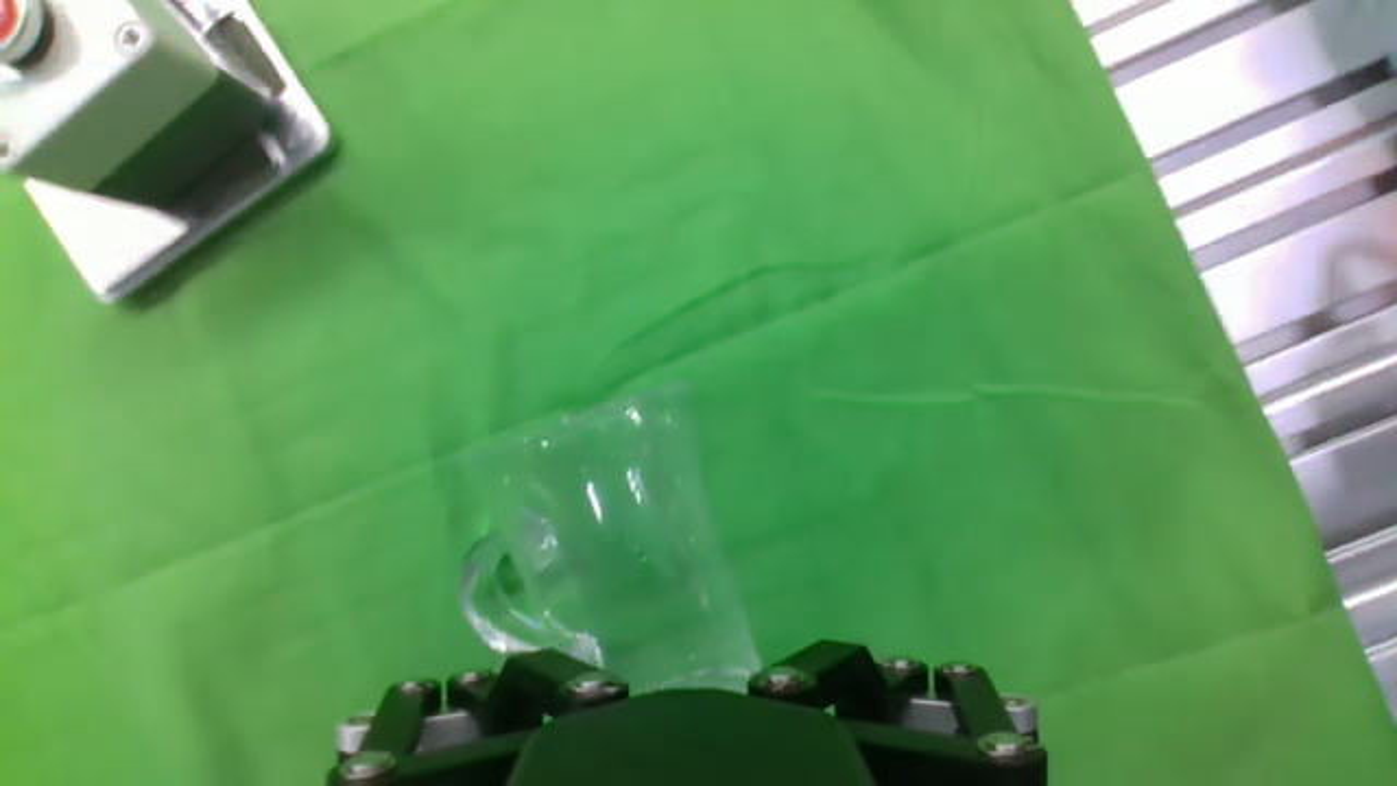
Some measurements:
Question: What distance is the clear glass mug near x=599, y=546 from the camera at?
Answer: Around 0.411 metres.

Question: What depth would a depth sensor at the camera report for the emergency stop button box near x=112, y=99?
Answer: Around 0.338 metres.

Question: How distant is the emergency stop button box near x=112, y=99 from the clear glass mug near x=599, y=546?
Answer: Around 0.240 metres.

